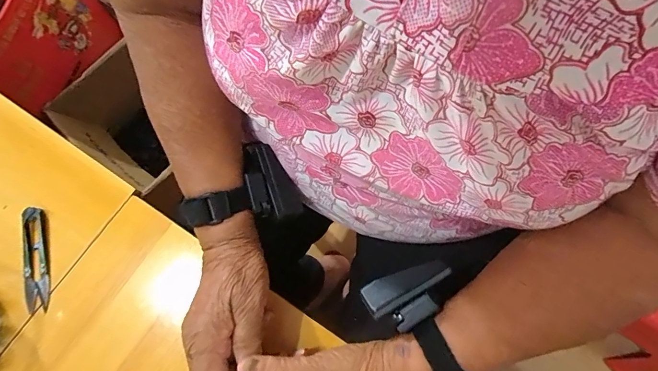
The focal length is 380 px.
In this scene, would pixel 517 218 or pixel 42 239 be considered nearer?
pixel 517 218

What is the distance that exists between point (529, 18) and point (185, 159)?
0.863ft

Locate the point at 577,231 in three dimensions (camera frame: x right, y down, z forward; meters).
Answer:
(0.167, 0.031, 0.251)

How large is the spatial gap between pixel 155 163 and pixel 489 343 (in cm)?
86.7

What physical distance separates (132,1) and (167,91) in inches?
2.53

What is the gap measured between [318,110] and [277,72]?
1.40 inches

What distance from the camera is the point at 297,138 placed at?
250mm

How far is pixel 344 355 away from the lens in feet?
0.922

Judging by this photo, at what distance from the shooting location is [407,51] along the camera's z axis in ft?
0.569

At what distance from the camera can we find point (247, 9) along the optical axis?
0.644ft

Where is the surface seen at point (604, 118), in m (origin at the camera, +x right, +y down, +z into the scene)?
(0.113, -0.028, 0.152)

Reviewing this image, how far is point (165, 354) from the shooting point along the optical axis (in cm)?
35.2

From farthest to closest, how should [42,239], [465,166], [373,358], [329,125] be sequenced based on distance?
[42,239]
[373,358]
[329,125]
[465,166]

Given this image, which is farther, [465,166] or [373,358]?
[373,358]

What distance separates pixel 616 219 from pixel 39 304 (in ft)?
1.600

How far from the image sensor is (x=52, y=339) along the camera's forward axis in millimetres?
356

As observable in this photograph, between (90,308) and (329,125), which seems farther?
(90,308)

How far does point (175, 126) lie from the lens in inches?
11.95

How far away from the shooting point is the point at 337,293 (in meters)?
0.757

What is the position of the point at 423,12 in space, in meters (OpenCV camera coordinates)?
(0.039, -0.071, 0.155)

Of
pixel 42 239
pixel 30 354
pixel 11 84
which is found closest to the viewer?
pixel 30 354

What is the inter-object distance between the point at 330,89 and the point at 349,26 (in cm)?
4.7

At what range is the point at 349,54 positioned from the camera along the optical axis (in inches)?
7.65
